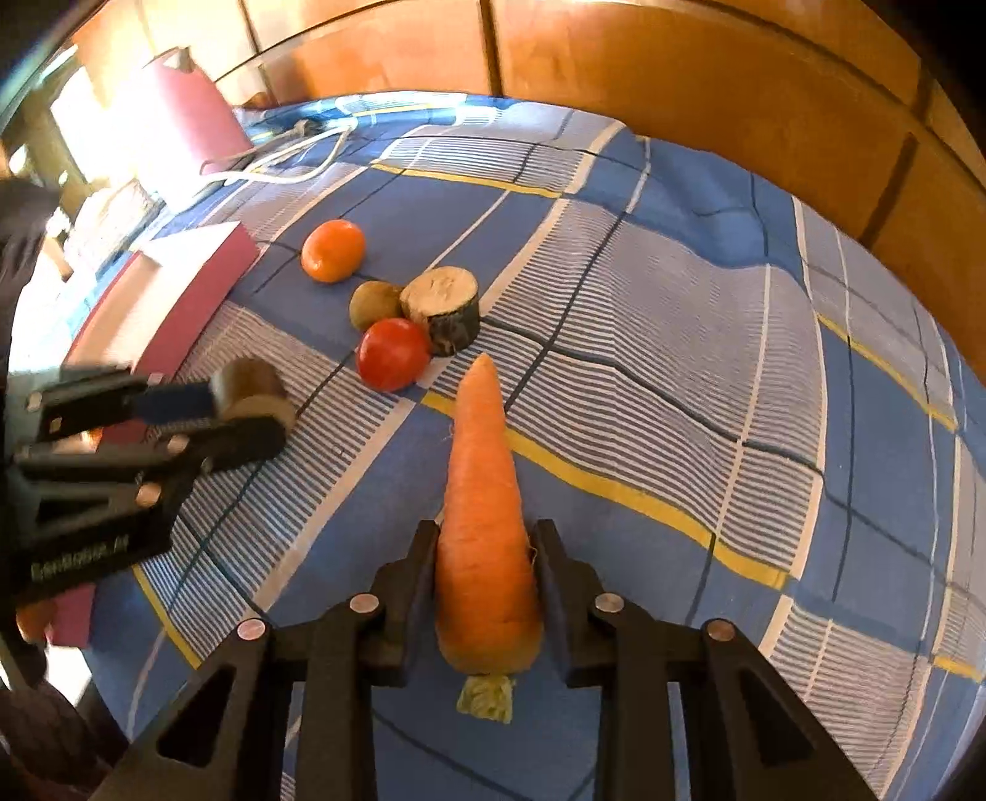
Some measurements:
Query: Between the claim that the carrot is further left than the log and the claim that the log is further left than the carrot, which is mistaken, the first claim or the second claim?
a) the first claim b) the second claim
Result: a)
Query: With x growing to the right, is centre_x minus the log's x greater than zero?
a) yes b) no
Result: a)
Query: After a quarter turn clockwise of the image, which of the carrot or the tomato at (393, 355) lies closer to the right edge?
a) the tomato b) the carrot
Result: a)
